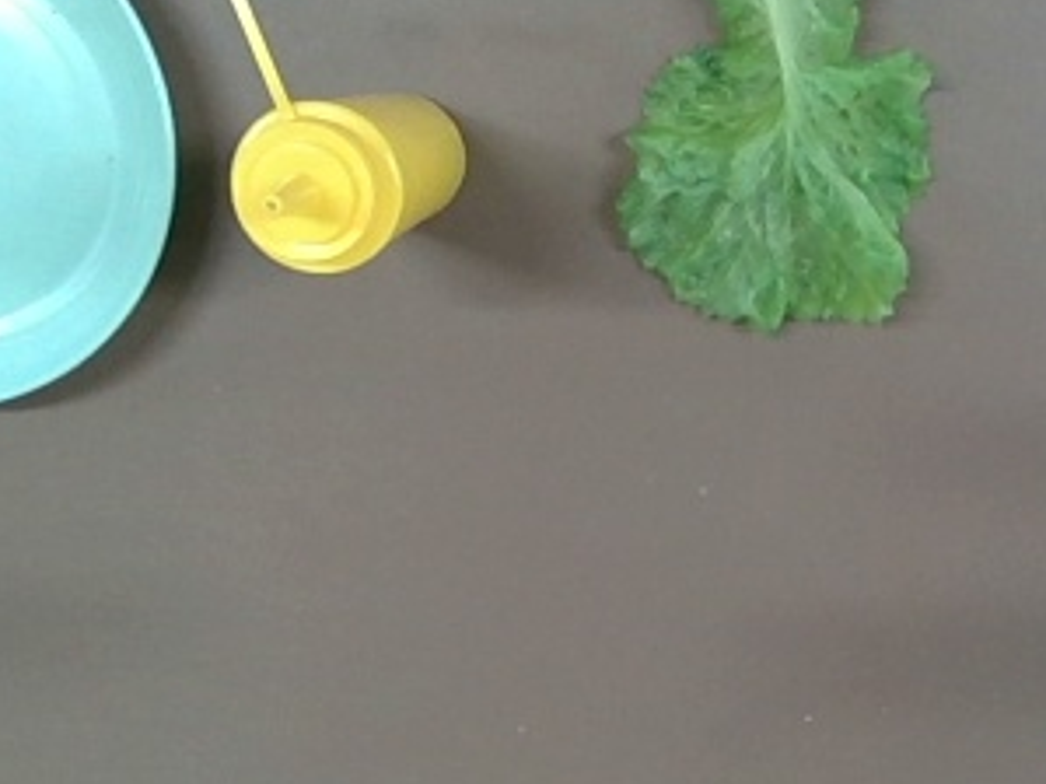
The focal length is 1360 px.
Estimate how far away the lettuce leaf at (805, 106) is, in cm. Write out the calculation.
Physical span ~ 9.9 cm
Opposite edges: (670, 67), (925, 142)
Apparent span = sqrt((925 - 670)**2 + (142 - 67)**2) = 266 px
Distance = focal length * physical span / apparent span = 1360 * 9.9 / 266 = 50.6 cm
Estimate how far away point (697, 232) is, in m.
0.508
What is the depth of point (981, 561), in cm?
55.4
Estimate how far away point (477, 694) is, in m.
0.565
